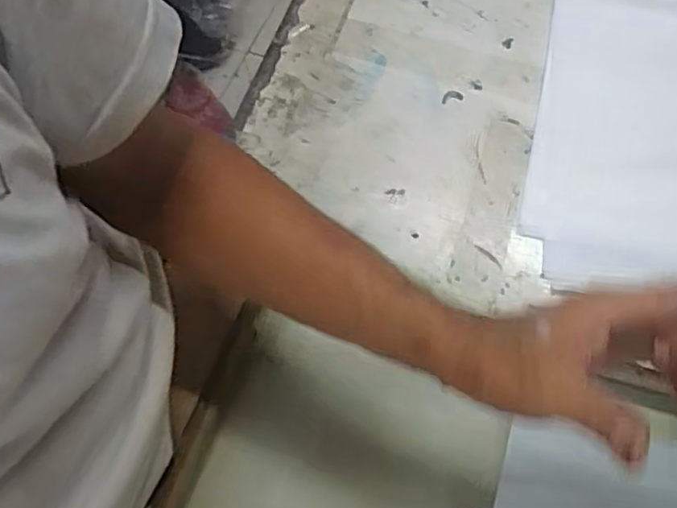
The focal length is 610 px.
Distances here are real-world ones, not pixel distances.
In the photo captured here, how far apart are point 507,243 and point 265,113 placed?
0.879ft

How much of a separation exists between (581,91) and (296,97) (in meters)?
0.288

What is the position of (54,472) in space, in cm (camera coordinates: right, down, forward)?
(-12.6, 9.7, 34.2)

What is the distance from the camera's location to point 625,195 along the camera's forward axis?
0.527 meters

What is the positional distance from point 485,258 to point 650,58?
27.6 centimetres

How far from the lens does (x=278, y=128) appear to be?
60.7 cm

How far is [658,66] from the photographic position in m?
0.553

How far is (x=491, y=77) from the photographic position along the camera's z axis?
1.920 ft

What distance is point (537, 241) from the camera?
0.537 metres

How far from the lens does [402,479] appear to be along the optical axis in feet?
1.783

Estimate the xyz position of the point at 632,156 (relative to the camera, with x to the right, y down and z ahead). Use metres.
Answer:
(0.282, -0.093, 0.532)

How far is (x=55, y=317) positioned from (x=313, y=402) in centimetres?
31.1

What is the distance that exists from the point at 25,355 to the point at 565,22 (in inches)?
21.67

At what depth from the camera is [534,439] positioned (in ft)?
1.616

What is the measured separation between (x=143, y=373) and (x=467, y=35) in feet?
1.419

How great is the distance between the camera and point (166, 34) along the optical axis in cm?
32.1

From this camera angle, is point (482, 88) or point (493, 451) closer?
point (493, 451)

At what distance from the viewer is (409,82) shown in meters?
0.593

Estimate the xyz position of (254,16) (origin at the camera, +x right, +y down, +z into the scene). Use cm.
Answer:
(-18.8, -57.4, 145.6)
